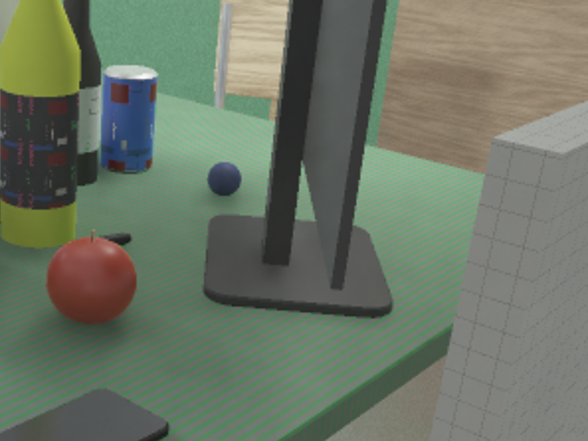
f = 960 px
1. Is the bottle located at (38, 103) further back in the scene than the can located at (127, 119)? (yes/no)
no
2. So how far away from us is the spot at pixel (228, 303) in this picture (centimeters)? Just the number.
84.7
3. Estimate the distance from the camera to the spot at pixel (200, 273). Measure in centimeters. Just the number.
91.0
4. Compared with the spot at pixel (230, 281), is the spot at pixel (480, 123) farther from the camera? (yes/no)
yes
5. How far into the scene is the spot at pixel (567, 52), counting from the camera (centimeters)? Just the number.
276.4
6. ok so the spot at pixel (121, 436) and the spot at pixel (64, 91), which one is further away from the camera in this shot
spot at pixel (64, 91)
